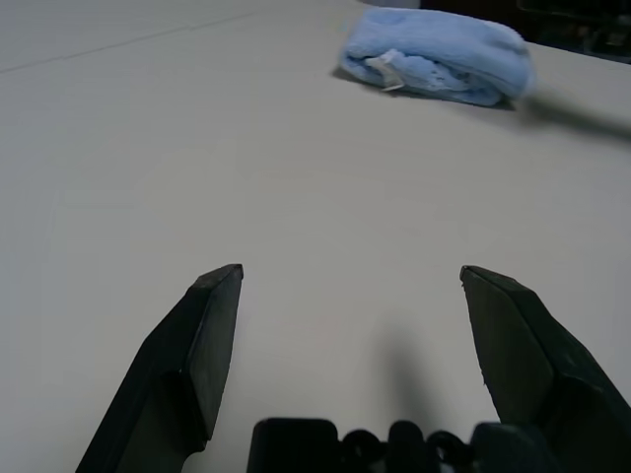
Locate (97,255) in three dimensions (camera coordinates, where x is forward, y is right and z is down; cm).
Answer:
(19.4, -10.9, 0.7)

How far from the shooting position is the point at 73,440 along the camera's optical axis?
0.431 ft

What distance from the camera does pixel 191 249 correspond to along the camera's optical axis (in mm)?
205

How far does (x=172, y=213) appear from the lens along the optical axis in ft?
0.737

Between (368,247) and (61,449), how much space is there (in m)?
0.161

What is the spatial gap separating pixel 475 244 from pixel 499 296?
145mm

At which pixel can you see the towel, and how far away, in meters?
(434, 55), 0.377 meters

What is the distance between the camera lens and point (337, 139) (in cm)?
31.5

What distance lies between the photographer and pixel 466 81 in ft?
1.277

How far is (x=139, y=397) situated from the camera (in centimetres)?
6.7

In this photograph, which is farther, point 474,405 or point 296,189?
point 296,189

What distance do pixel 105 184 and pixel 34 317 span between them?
0.328ft

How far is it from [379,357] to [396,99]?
1.001 feet

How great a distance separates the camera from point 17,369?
0.485 ft

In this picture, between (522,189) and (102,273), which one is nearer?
(102,273)

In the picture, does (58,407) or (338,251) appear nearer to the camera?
(58,407)

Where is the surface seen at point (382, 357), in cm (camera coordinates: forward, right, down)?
(17.0, 2.9, 5.1)

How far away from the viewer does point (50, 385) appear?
0.473ft
